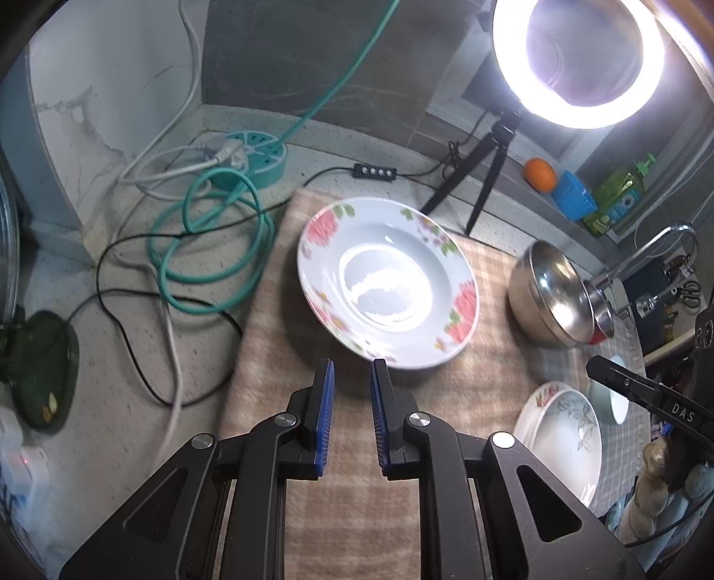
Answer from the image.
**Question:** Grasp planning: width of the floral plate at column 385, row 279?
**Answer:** Something like 17.7 centimeters.

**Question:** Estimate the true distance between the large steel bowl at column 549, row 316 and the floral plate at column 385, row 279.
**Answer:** Roughly 18.0 centimeters in a straight line.

